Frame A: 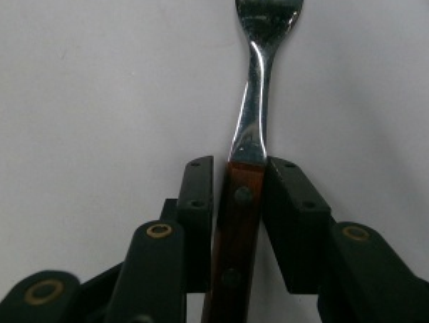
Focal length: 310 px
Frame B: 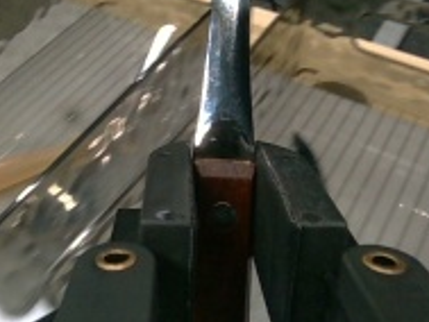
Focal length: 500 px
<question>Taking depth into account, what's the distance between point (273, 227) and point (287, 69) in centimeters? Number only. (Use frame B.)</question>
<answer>28.4</answer>
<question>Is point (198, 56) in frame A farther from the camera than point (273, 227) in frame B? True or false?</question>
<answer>True</answer>
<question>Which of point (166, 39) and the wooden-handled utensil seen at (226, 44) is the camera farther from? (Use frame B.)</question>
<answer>point (166, 39)</answer>
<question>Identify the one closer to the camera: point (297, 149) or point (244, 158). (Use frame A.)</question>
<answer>point (244, 158)</answer>
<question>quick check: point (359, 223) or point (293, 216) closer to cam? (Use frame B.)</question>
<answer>point (293, 216)</answer>
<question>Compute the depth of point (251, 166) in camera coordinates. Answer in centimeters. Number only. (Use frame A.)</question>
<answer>8.7</answer>
